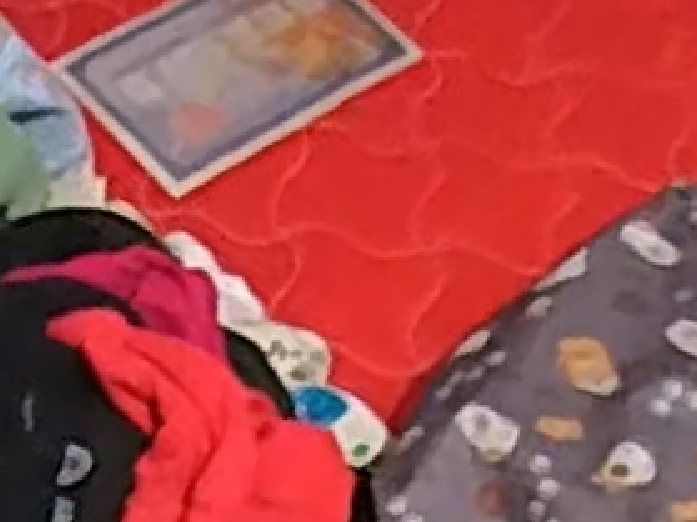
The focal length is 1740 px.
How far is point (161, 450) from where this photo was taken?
98.9 cm

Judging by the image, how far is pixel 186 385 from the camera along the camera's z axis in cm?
100.3

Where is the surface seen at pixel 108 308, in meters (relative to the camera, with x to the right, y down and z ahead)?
(-0.140, 0.028, 1.016)

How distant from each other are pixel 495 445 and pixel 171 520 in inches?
8.91

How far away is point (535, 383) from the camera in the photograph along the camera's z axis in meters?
1.136

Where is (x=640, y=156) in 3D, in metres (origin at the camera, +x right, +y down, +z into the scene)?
(0.237, -0.086, 1.418)

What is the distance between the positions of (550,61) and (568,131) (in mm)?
77

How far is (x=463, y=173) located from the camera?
1400 mm

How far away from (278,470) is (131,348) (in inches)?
4.58

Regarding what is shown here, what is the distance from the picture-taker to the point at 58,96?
1.260m

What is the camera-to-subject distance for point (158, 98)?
4.507ft

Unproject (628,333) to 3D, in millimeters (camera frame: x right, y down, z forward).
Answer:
(186, 48, 1173)

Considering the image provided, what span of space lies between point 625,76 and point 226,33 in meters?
0.340

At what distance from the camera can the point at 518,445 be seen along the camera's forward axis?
1107mm

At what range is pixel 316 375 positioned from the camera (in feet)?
3.973

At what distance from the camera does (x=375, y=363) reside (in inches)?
50.32
